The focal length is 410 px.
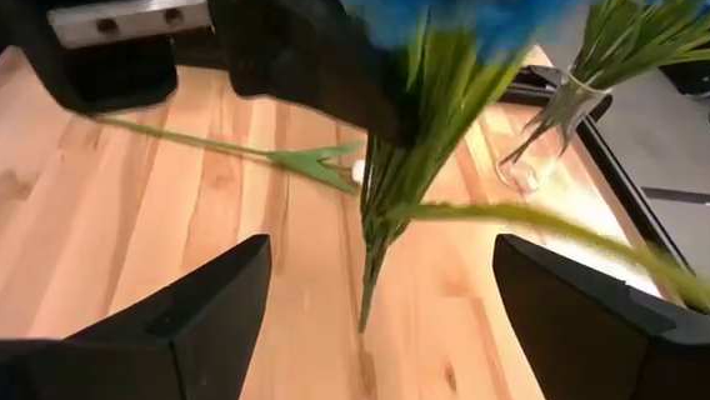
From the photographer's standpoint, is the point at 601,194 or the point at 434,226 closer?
the point at 434,226

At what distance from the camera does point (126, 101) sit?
143 millimetres

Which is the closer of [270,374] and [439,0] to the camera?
[439,0]

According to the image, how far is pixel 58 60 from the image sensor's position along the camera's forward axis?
12.2 cm

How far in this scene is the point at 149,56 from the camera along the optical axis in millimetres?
145

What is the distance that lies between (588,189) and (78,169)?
1.846 feet

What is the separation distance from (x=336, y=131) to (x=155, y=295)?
41.4 cm

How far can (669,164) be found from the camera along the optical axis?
82.57 inches

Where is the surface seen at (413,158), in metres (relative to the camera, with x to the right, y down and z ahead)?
(0.018, -0.013, 0.125)

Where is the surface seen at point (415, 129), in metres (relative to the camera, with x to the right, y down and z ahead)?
(0.017, -0.020, 0.113)

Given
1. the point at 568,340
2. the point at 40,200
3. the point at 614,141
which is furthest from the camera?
the point at 614,141

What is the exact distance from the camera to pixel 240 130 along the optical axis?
443 millimetres

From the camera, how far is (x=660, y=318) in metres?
0.064

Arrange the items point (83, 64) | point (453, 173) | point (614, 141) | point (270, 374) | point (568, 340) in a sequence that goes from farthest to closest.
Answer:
point (614, 141)
point (453, 173)
point (270, 374)
point (83, 64)
point (568, 340)

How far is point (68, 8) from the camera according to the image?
0.122 metres

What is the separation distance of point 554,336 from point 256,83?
0.392 feet

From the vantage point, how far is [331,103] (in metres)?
0.125

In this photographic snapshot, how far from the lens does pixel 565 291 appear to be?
7.7cm

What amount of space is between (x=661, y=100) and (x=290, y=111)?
2.934 meters

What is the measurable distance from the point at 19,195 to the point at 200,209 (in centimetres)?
14.8

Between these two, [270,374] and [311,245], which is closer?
[270,374]

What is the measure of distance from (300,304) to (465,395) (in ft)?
0.482

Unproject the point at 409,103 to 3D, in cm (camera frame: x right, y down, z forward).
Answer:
(1.5, -2.6, 10.8)
